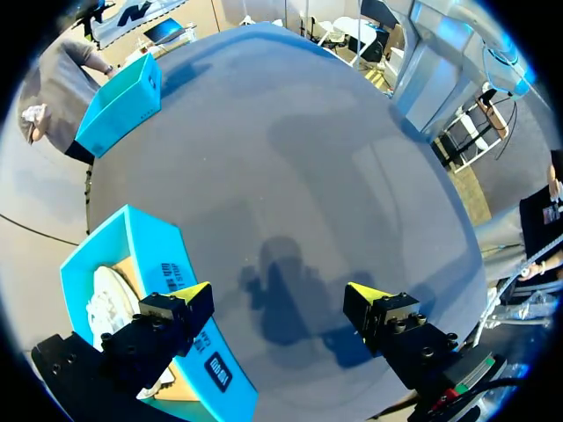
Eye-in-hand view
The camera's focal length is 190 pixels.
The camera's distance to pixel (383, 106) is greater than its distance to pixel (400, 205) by 0.077 metres.
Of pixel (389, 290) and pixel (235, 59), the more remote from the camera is pixel (235, 59).
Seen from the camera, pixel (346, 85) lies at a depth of 0.422 metres.
